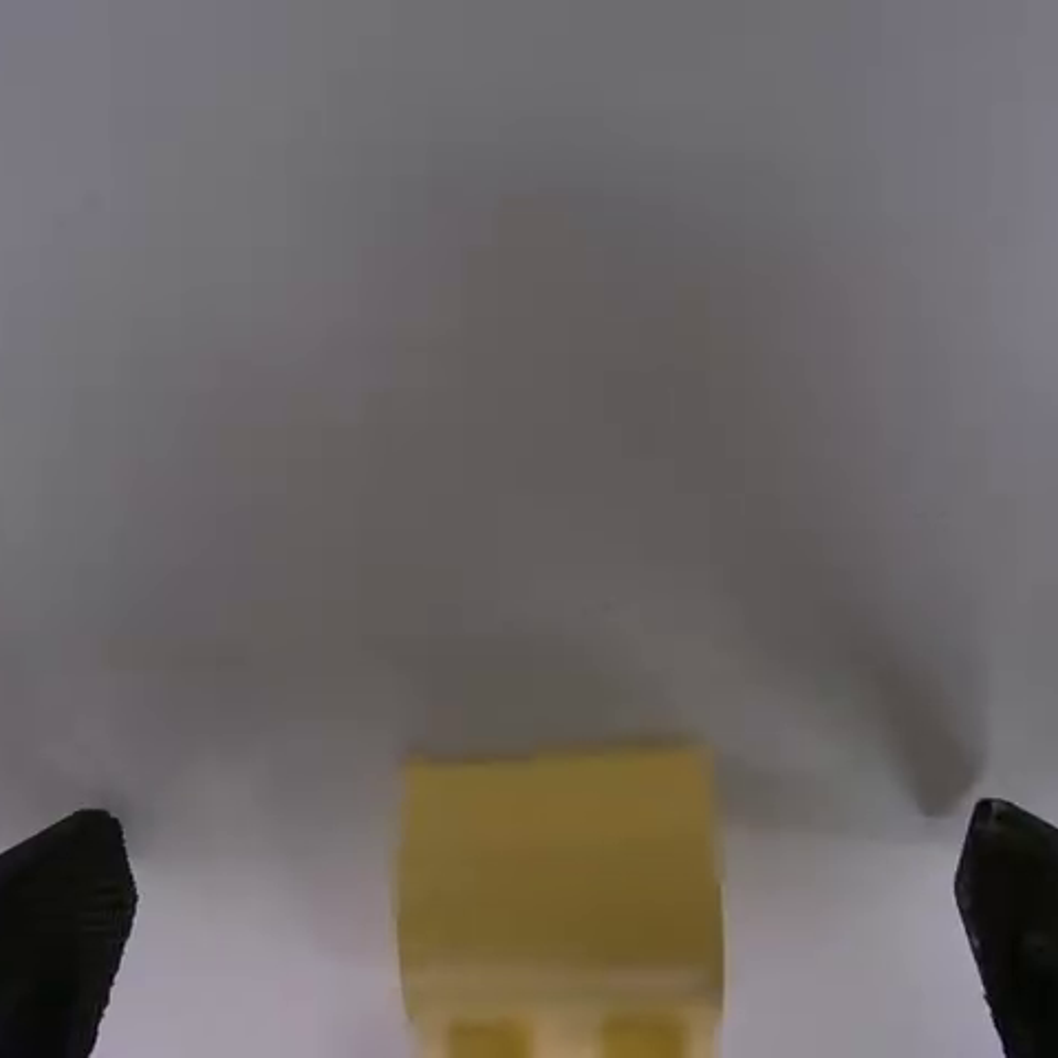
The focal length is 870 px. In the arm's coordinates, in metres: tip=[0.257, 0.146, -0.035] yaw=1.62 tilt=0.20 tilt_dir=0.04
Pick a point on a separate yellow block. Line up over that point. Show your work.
Separate yellow block: at (560, 884)
Going straight down, the gripper lands at: (542, 856)
Offset right in the picture ≈ 0.002 m
Offset up in the picture ≈ 0.003 m
Picture right, in the arm's axes = (cos(yaw), sin(yaw)) = (cos(1.62), sin(1.62)) = (-0.049, 0.999)
Picture up, in the arm's axes = (-sin(yaw), cos(yaw)) = (-0.999, -0.049)
Move = offset right × picture right + offset up × picture up = 0.002 × (-0.049, 0.999) + 0.003 × (-0.999, -0.049) = (-0.003, 0.002) m
New position = tip + move = (0.257, 0.146) + (-0.003, 0.002) = (0.254, 0.148) m
Distance to move = √((-0.003)² + 0.002²) = 0.004 m
Lined up already (within 0.02 m)? 0.004 < 0.02, so yes
